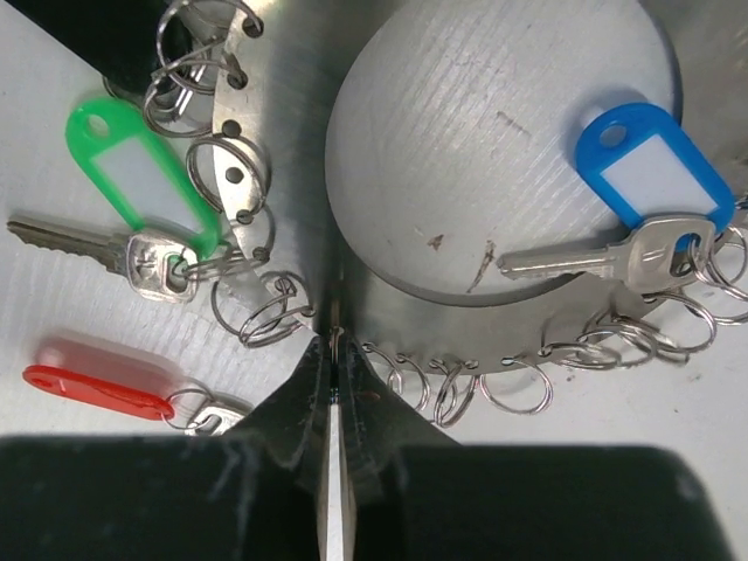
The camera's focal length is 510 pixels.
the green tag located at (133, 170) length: 5 cm
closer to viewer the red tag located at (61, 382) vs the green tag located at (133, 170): the green tag
